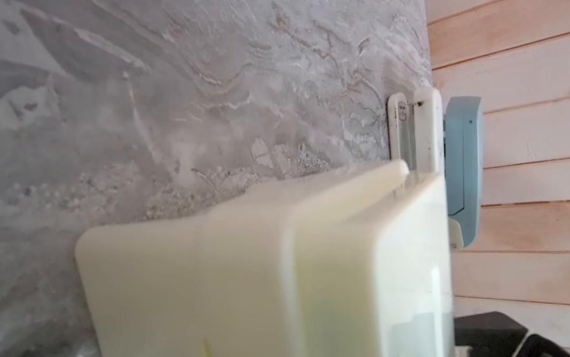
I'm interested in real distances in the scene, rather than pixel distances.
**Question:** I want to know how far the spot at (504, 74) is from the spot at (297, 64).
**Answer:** approximately 36.2 centimetres

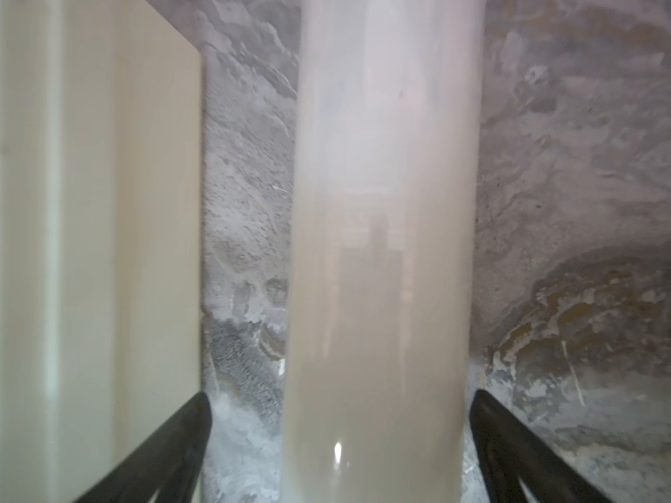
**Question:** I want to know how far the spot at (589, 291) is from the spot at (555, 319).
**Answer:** approximately 1.7 centimetres

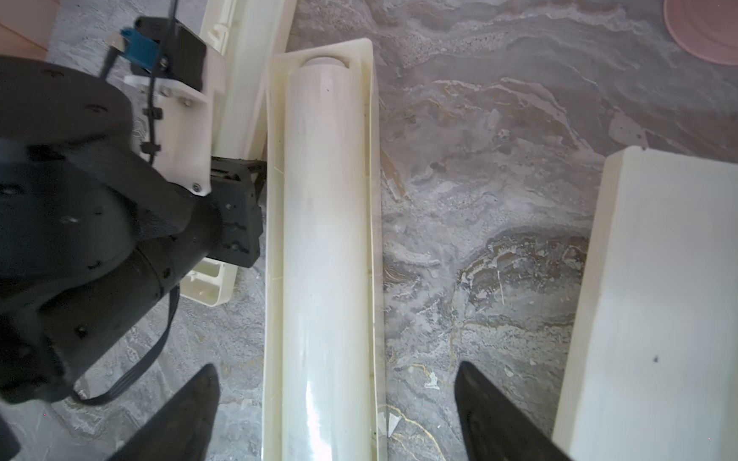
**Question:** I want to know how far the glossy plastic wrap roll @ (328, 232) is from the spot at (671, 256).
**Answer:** approximately 19.3 centimetres

